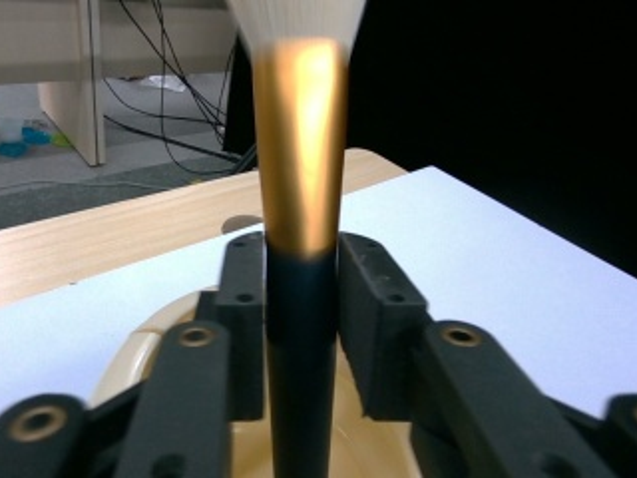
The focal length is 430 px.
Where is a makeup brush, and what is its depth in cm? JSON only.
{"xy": [297, 32], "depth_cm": 8.6}
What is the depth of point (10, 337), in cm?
22.3
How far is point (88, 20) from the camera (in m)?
1.315
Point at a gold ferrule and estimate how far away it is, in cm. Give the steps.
Position in the image: (299, 68)
Endpoints: (300, 40), (300, 257)
Apparent span = 257 − 40 = 217 px
Physical span ≈ 4.3 cm
Distance = focal length × physical span ÷ apparent span = 430 × 4.3 ÷ 217 = 8.5 cm
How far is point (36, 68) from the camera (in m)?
1.325
